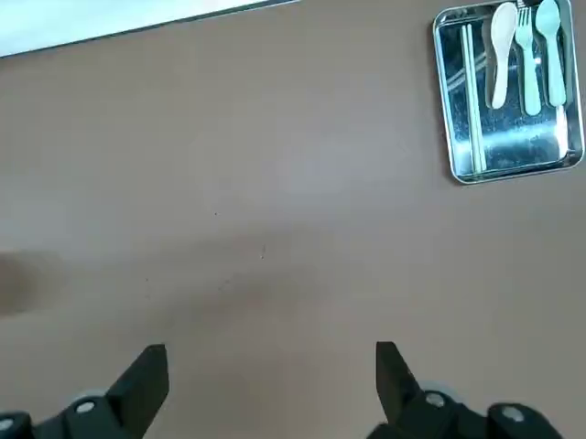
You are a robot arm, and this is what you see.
How far off is the point at (x=205, y=421) from whoever took this picture? A rough figure will do.
Answer: Around 578 mm.
How far is the point at (x=387, y=237) from where the picture was taken? A rough figure will do.
Answer: Roughly 556 mm from the viewpoint.
Give me the range from the camera to the point at (x=49, y=422). A rough figure will do.
Answer: 97 mm or so.
In this picture, how far from the camera is the point at (x=204, y=101)? A rough figure will do.
Answer: Approximately 547 mm.
